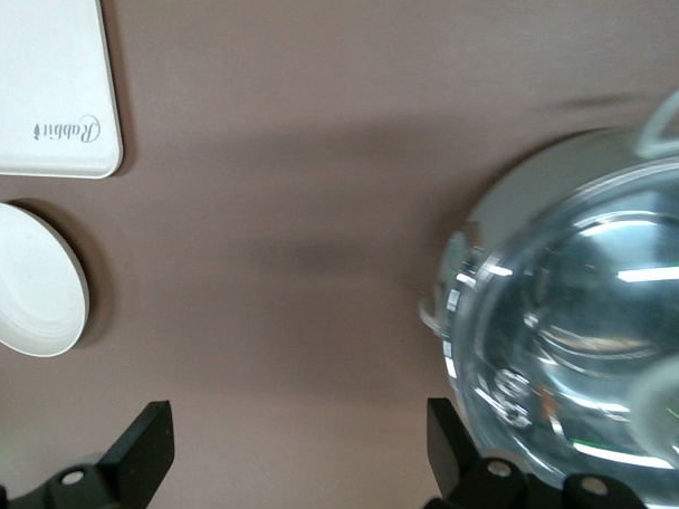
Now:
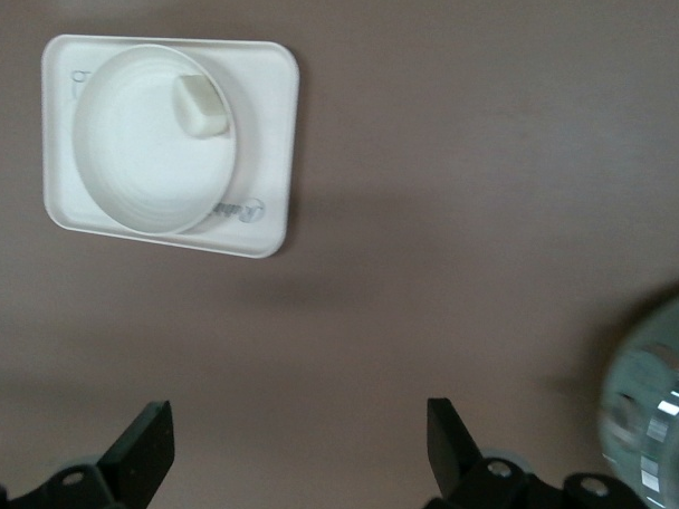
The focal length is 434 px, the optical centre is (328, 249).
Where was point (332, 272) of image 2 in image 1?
[175, 185]
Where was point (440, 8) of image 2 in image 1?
out of view
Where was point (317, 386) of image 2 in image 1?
[187, 303]
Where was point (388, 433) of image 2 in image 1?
[259, 343]
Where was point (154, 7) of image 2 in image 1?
out of view
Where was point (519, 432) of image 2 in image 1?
[378, 332]
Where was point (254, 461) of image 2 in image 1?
[150, 380]
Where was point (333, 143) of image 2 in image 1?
[146, 42]
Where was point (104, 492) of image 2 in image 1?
on the gripper
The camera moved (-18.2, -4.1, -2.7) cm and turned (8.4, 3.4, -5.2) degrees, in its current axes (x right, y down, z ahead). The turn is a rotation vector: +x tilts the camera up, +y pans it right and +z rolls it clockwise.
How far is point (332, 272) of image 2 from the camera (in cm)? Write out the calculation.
Same point in image 1: (175, 185)
Lens distortion: small
Corrected for the turn = (175, 185) rotated by (-8.4, -3.4, 5.2) degrees = (151, 233)
Shift in x = 151 - 332 = -181 px
Pixels from centre = 151 - 328 = -177 px
Depth = (focal length * move right - pixels from centre * move ahead) / shift = (434 * (-18.2) - (-177) * (-2.7)) / (-181) = (-7898.8 - 477.9) / (-181) = -8376.7 / (-181) = 46.3 cm
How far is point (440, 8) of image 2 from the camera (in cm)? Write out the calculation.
Same point in image 1: out of view, so can't triangulate
Depth: about 39.2 cm
